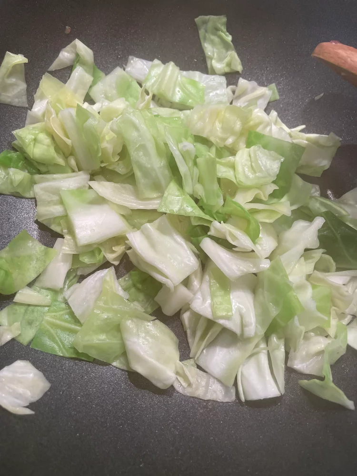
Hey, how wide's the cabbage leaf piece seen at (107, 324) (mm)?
47 mm
